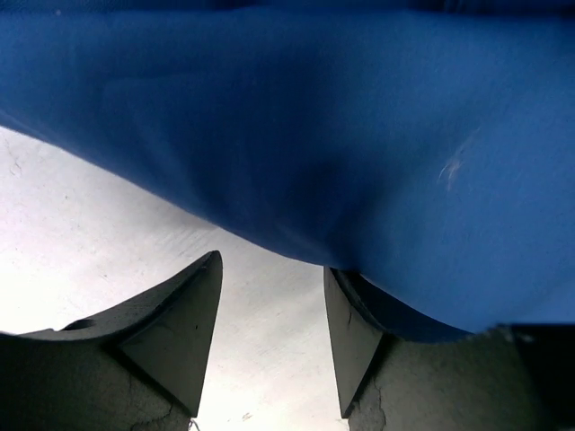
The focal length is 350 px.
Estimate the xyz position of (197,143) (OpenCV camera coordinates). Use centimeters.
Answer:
(-3.3, -2.8, 13.1)

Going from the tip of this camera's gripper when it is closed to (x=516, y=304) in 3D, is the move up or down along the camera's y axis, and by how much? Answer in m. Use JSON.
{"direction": "down", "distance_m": 0.028}

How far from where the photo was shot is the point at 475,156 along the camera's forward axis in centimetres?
15.1

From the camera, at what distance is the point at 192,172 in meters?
0.14

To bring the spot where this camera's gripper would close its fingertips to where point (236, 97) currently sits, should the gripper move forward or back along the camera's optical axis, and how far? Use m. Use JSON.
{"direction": "back", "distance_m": 0.022}

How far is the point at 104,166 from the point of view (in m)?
0.14

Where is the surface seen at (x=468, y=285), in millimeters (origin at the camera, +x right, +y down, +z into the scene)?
(90, 32, 176)

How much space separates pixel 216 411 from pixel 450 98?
0.762 ft

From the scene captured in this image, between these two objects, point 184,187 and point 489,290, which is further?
point 489,290

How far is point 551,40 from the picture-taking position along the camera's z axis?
0.13m

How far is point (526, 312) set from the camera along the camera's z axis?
7.57 inches

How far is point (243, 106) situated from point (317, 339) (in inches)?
6.08

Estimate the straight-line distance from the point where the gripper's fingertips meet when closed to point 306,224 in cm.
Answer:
2.0

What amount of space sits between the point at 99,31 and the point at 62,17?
0.01 metres

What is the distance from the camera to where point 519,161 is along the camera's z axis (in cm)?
15.4

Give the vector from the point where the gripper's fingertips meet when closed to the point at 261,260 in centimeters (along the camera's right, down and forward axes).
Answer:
(-0.8, 0.4, 3.2)

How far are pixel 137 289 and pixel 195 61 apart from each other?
4.35 inches

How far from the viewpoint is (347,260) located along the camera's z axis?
0.521ft

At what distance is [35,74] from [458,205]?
6.67 inches

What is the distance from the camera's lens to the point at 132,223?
0.505ft

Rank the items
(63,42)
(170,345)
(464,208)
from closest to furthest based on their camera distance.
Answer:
(170,345), (63,42), (464,208)

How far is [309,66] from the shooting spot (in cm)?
12.7

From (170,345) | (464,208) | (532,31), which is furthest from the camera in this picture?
(464,208)

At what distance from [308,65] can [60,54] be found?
81 mm

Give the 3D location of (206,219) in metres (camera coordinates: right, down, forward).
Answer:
(-0.036, 0.000, 0.155)

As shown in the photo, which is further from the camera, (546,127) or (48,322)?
(48,322)

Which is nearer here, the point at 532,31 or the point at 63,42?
the point at 63,42
